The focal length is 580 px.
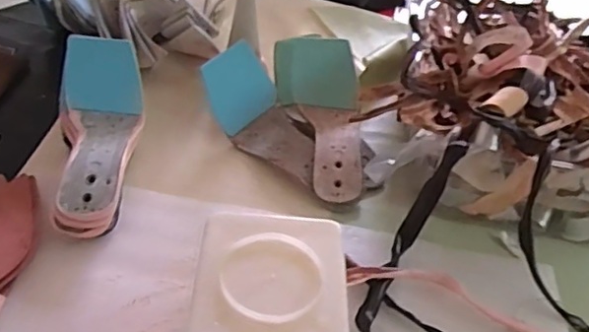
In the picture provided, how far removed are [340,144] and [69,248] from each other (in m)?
0.289

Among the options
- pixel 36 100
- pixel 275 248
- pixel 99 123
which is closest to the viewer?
pixel 275 248

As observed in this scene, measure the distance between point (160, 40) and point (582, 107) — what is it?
50.8 centimetres

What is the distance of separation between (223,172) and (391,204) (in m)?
0.181

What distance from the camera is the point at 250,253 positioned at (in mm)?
376

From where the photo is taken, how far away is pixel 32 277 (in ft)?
1.531

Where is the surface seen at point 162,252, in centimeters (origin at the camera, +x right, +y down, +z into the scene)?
(-12.0, 7.8, 51.1)

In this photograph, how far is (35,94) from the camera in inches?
26.85

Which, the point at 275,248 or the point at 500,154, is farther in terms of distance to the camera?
the point at 500,154

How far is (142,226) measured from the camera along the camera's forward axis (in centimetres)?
53.4

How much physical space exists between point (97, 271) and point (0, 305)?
7.8 cm

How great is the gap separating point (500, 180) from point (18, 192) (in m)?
0.459

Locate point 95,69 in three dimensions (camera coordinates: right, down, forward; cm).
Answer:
(-21.0, -10.1, 59.6)

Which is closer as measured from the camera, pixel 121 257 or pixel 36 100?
pixel 121 257

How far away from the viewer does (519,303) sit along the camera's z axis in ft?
1.664

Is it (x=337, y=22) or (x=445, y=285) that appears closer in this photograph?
(x=445, y=285)

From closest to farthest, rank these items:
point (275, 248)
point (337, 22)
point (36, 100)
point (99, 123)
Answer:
1. point (275, 248)
2. point (99, 123)
3. point (36, 100)
4. point (337, 22)

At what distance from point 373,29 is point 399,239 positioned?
455 millimetres

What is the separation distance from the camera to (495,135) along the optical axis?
1.696 ft

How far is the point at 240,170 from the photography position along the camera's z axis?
2.014ft

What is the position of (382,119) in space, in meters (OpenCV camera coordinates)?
(0.111, -0.058, 0.740)

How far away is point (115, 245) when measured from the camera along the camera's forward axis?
0.510 metres

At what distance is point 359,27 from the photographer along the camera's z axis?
0.893m
